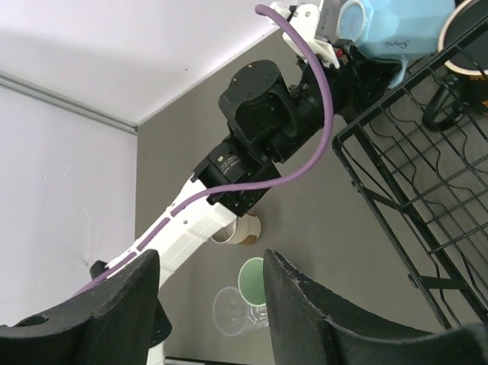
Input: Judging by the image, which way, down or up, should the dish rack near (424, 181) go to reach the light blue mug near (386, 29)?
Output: up
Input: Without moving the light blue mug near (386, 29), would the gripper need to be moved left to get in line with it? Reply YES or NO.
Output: NO
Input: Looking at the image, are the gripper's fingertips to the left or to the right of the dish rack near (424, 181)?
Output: left
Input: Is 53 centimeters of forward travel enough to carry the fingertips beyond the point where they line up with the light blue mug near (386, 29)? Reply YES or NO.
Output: YES
